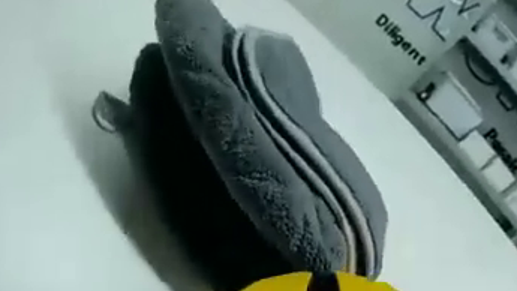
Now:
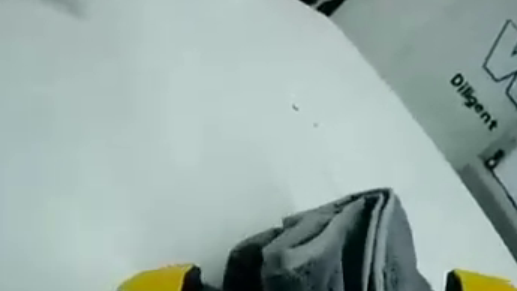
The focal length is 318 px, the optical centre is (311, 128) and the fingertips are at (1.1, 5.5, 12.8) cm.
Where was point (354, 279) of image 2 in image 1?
[228, 37]
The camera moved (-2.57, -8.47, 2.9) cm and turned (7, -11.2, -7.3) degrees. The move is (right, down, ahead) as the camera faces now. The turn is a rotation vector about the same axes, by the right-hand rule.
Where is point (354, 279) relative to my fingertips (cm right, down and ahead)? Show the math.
Match in image 1: (228, 37)
Lens distortion: too large to triangulate
Estimated depth ≈ 13.3 cm
Right of the camera ≈ 1.9 cm
Down from the camera ≈ 6.9 cm
From the fingertips = (right, down, depth) − fingertips = (1.9, 6.9, 13.3) − (1.1, 5.5, 12.8) = (0.8, 1.4, 0.5) cm
Would the fingertips close on that exact spot? maybe
